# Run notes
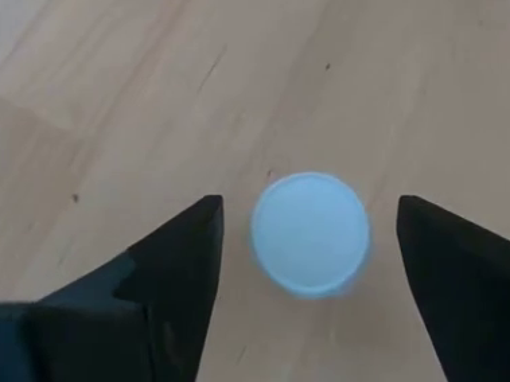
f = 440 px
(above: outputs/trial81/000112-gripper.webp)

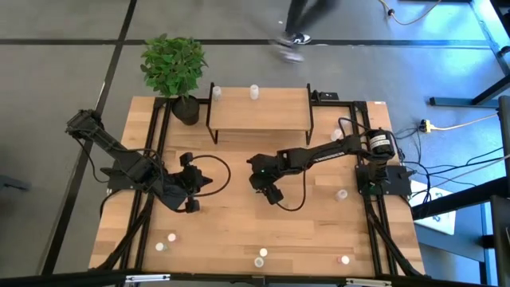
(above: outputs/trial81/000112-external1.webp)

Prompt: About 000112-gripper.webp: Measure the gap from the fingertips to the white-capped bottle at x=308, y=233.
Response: Approx. 1.5 cm

